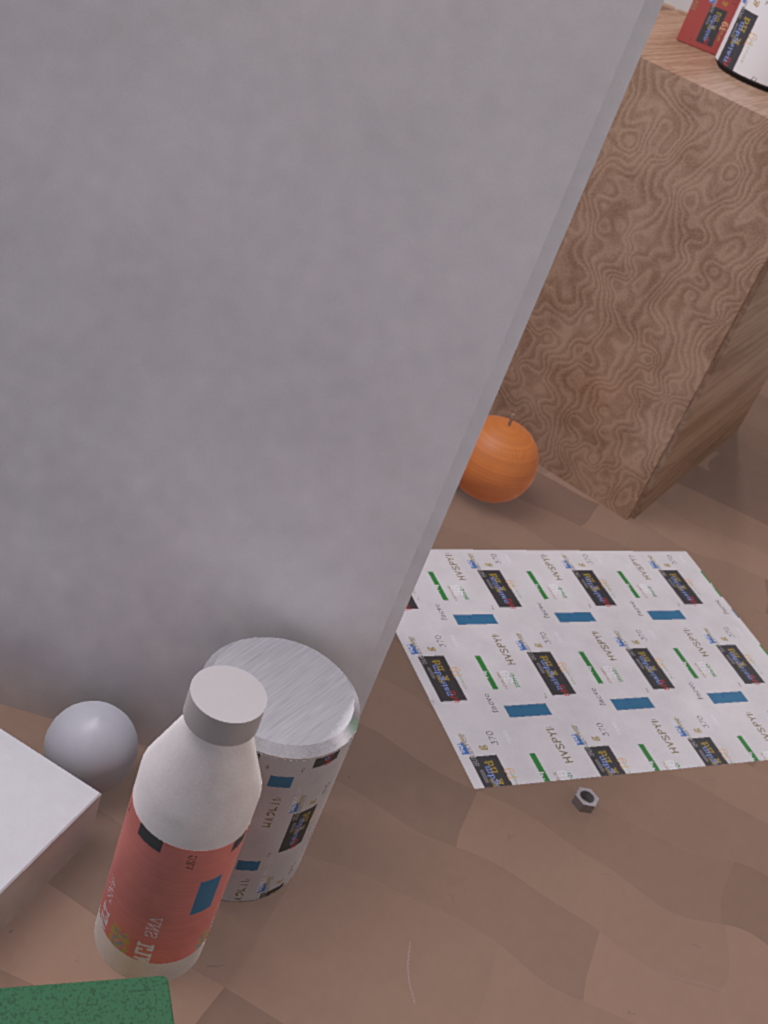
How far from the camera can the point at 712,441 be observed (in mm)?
1079

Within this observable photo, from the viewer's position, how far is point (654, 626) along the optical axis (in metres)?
0.856

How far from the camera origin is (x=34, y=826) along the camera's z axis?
1.710 ft

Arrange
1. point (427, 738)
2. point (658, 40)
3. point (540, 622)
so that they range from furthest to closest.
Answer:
point (658, 40) > point (540, 622) > point (427, 738)

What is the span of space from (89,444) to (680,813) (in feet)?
1.365

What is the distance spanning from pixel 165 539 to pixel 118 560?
0.090ft

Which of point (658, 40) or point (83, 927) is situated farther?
point (658, 40)

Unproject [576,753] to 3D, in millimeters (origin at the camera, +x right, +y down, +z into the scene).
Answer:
(117, 147, 722)

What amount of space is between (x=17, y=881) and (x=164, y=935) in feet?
0.220

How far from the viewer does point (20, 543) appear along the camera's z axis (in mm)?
556

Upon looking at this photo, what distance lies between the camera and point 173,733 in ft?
1.511

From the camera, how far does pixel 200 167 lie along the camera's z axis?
44.9 cm

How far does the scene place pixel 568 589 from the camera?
33.86 inches

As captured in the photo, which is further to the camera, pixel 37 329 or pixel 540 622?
pixel 540 622

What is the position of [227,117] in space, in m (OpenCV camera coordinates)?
(-0.058, -0.146, 0.437)

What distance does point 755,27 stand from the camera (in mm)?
864

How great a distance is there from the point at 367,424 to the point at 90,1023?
0.861ft
